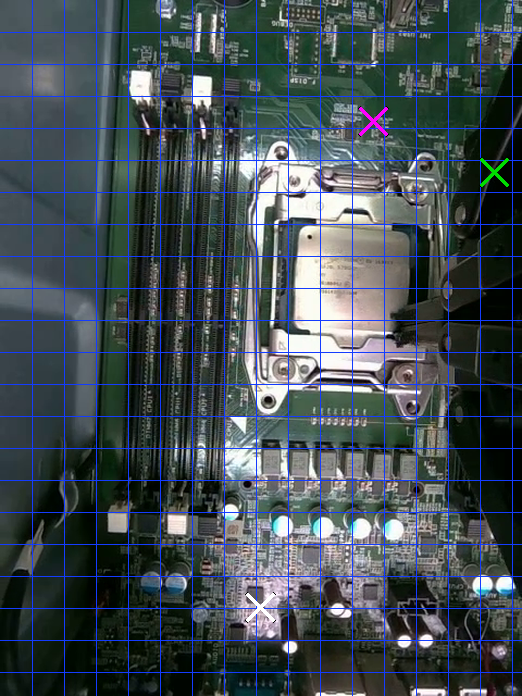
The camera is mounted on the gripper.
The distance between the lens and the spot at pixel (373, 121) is 165 millimeters.
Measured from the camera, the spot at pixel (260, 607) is 165 millimeters away.
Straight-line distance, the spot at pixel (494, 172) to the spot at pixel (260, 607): 164 millimeters.
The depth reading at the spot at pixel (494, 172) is 90 millimeters.
